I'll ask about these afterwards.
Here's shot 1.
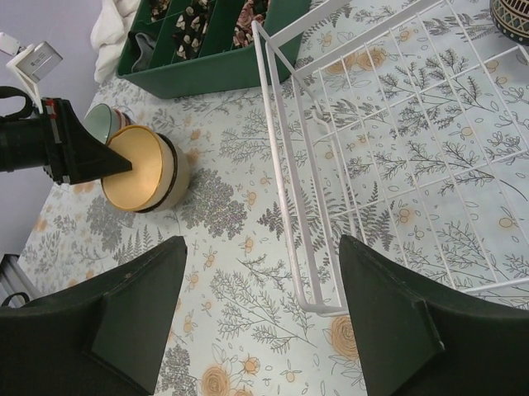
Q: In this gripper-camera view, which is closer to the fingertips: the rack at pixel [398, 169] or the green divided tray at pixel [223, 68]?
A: The rack.
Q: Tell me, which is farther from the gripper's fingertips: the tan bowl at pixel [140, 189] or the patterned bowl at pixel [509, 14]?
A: The tan bowl.
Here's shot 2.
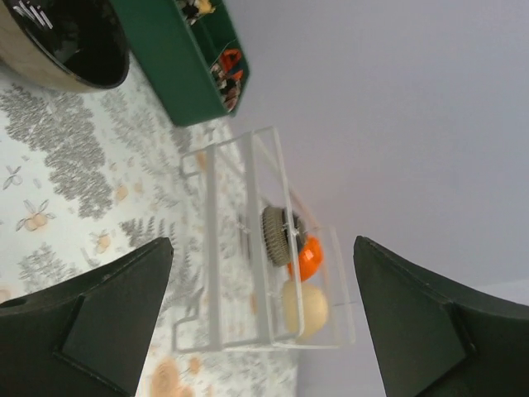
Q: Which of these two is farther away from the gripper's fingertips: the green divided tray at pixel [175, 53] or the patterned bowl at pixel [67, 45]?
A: The green divided tray.
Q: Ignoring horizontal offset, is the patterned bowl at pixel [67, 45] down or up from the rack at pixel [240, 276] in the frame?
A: Up.
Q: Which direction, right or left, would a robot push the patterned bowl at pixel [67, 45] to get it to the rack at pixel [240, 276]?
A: Right.
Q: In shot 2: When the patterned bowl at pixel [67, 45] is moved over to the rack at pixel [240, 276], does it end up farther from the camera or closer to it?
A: Farther.
